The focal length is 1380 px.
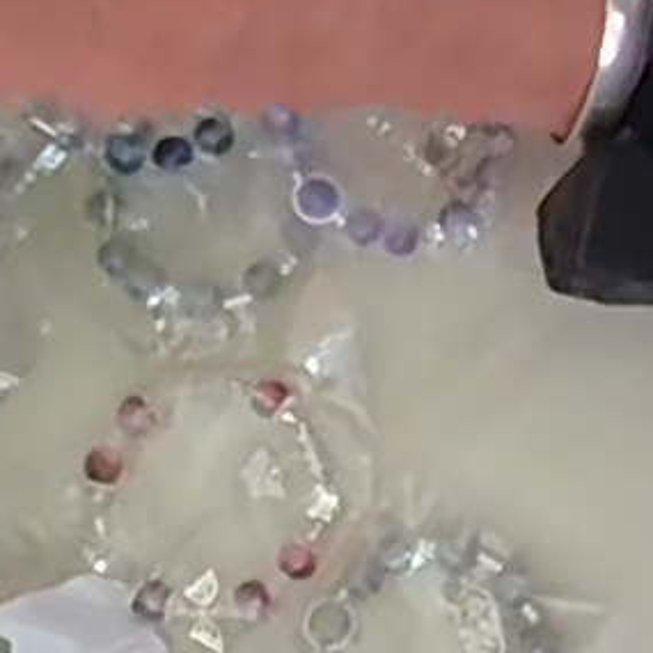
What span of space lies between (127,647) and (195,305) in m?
0.09

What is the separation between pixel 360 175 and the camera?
0.36m

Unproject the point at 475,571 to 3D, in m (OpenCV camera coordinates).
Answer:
(0.036, 0.060, 0.330)

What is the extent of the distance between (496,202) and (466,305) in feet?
0.09

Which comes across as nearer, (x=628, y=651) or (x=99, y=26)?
(x=99, y=26)

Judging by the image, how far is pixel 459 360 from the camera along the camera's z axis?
346 mm

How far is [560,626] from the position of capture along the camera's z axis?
32.5 centimetres

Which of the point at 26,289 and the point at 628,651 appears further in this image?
the point at 26,289

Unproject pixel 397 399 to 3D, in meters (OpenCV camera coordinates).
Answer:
(0.018, 0.018, 0.344)

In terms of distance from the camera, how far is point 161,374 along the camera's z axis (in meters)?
0.35

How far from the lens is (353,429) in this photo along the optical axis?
0.34 metres

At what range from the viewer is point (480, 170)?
1.154 ft

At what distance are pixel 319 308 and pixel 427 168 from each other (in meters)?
0.05

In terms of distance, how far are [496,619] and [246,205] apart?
12.0cm

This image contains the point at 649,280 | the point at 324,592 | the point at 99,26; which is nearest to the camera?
the point at 99,26

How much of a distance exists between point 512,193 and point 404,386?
56 mm

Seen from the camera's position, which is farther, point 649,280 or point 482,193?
point 482,193

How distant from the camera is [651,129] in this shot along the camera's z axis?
1.015 ft

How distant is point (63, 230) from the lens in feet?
1.18

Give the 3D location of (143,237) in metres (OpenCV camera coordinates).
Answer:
(-0.045, -0.022, 0.354)

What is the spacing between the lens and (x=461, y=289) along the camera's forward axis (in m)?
0.35

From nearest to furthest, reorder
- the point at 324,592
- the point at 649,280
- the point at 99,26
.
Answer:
the point at 99,26 < the point at 649,280 < the point at 324,592
